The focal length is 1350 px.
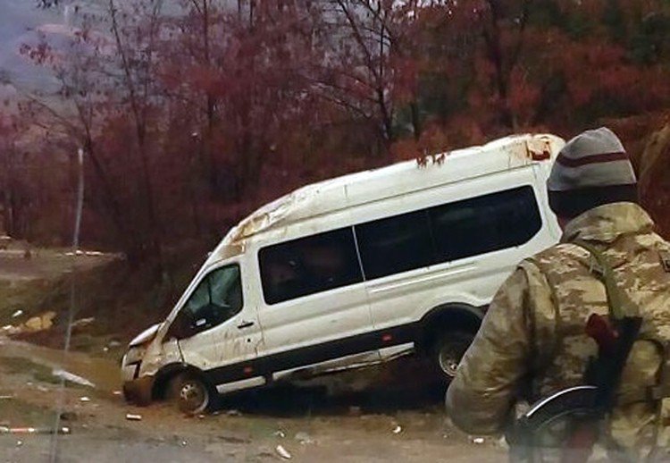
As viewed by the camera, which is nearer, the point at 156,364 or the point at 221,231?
the point at 156,364

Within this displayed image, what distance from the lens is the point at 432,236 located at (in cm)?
1430

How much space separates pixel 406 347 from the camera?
1430 centimetres

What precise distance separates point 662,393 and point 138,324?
20.6m

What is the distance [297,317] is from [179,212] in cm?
822

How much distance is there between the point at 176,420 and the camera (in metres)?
14.5

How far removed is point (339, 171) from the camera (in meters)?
19.0

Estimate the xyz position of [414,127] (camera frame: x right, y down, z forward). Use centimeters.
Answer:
(107, -140, 1817)

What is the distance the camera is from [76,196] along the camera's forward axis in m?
21.9

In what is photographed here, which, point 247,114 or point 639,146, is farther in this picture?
point 247,114

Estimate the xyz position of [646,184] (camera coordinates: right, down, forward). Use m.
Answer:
(3.78, -0.57, 16.42)

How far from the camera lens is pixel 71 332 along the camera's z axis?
22.5 meters

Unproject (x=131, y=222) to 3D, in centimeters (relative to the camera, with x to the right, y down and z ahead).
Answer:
(-361, -17, 2405)

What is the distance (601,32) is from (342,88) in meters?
4.43

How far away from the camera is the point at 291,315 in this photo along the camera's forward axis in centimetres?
1463

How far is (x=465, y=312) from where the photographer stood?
1403 cm

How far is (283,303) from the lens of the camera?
14703 mm

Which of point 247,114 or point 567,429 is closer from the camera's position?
point 567,429

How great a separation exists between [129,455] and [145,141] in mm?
12856

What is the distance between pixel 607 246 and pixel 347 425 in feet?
36.9

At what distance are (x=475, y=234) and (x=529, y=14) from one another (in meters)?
5.27

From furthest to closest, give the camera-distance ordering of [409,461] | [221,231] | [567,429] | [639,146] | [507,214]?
[221,231]
[639,146]
[507,214]
[409,461]
[567,429]

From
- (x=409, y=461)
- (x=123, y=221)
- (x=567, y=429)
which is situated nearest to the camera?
(x=567, y=429)
